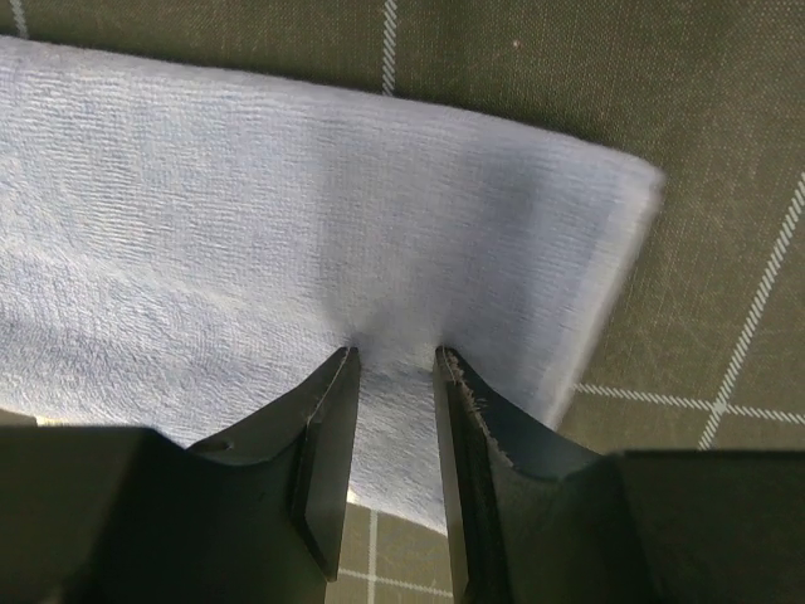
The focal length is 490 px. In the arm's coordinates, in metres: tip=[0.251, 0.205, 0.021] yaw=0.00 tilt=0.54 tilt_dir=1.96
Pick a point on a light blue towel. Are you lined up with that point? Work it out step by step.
Light blue towel: at (210, 227)
Spot straight below the gripper: (396, 358)
Gap right in the image ≈ -0.055 m
Gap up in the image ≈ 0.038 m
Image right, in the arm's axes = (cos(yaw), sin(yaw)) = (cos(0.00), sin(0.00)) = (1.000, 0.000)
Image up, in the arm's axes = (-sin(yaw), cos(yaw)) = (0.000, 1.000)
Move = gap right × image right + gap up × image up = -0.055 × (1.000, 0.000) + 0.038 × (0.000, 1.000) = (-0.055, 0.038) m
New position = tip + move = (0.251, 0.205) + (-0.055, 0.038) = (0.196, 0.243) m
Length of the move = √((-0.055)² + 0.038²) = 0.067 m
Lined up (within 0.02 m)? 0.067 ≥ 0.02, so no
